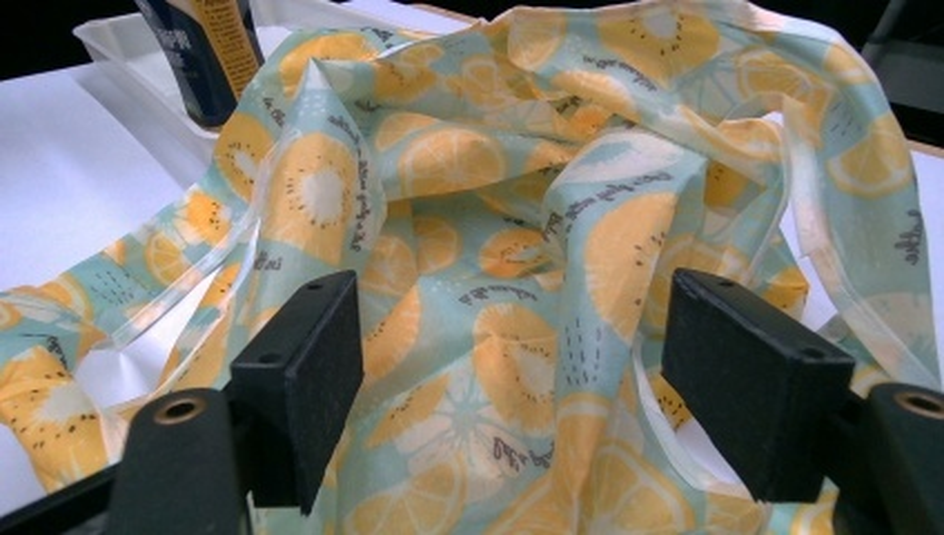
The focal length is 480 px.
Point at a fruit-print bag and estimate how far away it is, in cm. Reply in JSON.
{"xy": [522, 161], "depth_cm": 22.1}
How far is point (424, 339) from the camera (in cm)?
15.2
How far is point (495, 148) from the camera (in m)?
0.218
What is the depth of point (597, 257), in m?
0.128
